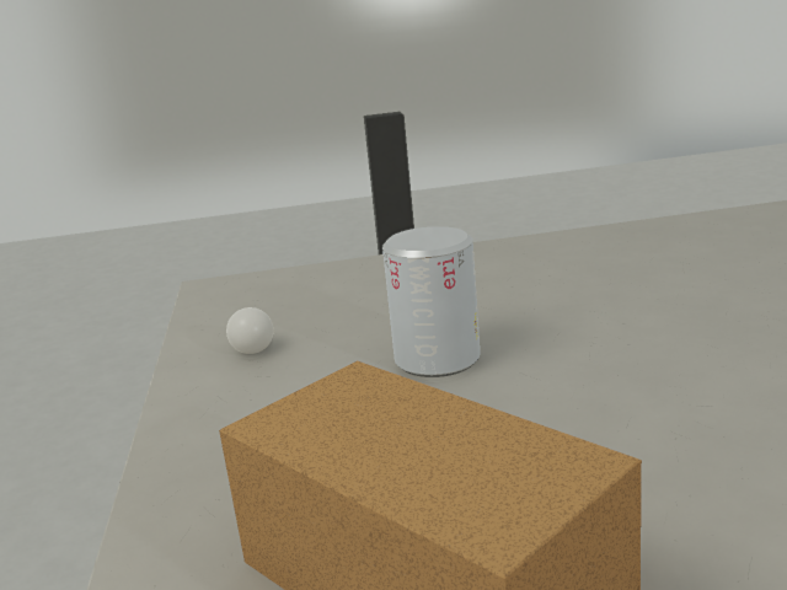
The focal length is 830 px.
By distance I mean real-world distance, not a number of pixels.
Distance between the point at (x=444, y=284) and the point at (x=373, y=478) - 28 cm
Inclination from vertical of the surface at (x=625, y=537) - 0 degrees
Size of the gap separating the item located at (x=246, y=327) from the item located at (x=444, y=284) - 12 cm
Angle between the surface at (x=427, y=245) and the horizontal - 1 degree
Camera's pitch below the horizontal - 21 degrees
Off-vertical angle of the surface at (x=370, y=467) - 90 degrees
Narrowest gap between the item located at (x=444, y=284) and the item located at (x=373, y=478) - 15 cm
